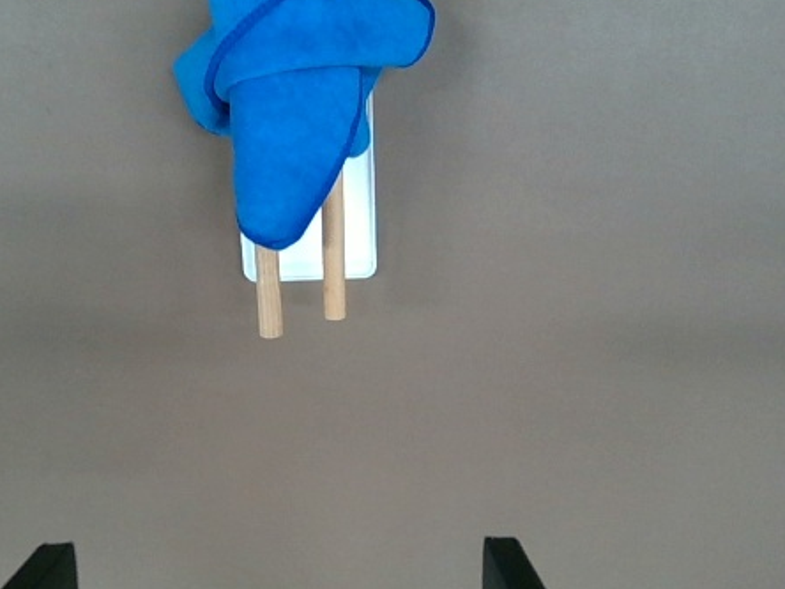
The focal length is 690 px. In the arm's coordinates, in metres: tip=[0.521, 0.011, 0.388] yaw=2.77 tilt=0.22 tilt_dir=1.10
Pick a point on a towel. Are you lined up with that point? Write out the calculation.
Towel: at (280, 76)
Spot straight below the gripper: (320, 252)
Gap right in the image: about -0.018 m
Gap up in the image: about 0.110 m
Image right, in the arm's axes = (cos(yaw), sin(yaw)) = (cos(2.77), sin(2.77)) = (-0.932, 0.363)
Image up, in the arm's axes = (-sin(yaw), cos(yaw)) = (-0.363, -0.932)
Move = gap right * image right + gap up * image up = -0.018 * (-0.932, 0.363) + 0.110 * (-0.363, -0.932) = (-0.023, -0.109) m
Target = tip + move = (0.521, 0.011) + (-0.023, -0.109) = (0.498, -0.098) m
Length of the move = sqrt((-0.023)^2 + (-0.109)^2) = 0.111 m
Lined up (within 0.02 m)? 0.111 >= 0.02, so no
